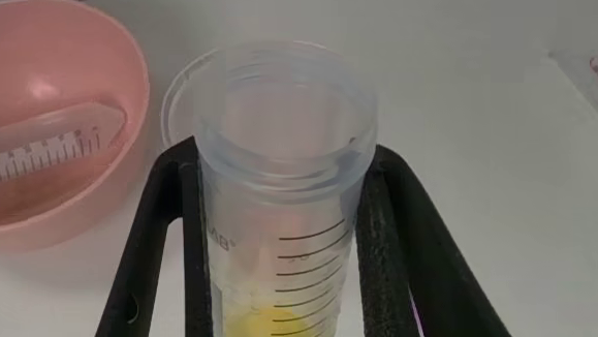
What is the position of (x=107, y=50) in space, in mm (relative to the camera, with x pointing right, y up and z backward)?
(-109, 67, -369)

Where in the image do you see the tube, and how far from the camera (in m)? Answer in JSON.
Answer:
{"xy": [278, 284], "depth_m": 0.122}

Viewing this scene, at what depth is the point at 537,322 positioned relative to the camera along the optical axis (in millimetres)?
351

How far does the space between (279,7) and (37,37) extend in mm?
167

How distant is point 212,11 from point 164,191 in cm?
36.8

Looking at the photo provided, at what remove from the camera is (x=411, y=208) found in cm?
10.9

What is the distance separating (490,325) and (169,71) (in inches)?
14.87

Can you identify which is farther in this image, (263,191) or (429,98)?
(429,98)

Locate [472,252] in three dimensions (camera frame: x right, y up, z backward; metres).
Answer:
(0.092, -0.046, -0.371)

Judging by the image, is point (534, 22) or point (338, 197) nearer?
point (338, 197)

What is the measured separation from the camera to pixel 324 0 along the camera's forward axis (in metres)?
0.468

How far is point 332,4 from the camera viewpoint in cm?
46.7

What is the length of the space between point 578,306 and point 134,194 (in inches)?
9.83

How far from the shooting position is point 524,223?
1.246ft

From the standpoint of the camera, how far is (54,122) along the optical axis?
36.0 centimetres

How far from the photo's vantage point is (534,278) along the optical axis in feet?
1.193

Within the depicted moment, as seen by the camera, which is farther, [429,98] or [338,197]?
[429,98]

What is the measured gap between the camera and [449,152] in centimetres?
40.4
